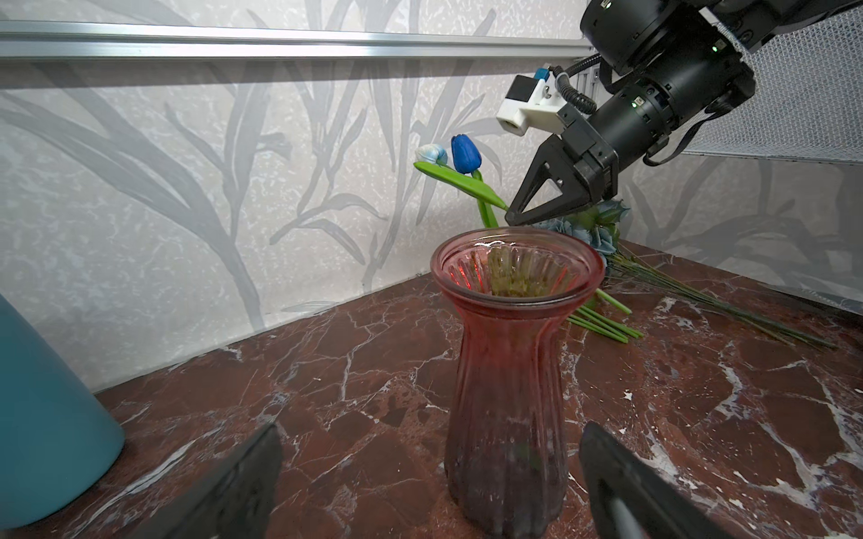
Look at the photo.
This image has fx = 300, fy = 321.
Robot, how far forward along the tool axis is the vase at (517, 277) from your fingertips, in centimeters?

13 centimeters more.

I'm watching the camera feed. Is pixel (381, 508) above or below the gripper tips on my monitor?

Pixel (381, 508) appears below the gripper tips in the image.

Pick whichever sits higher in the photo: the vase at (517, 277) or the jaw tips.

The vase at (517, 277) is higher in the photo.

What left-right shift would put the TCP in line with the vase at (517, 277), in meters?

It's 0.06 meters right.

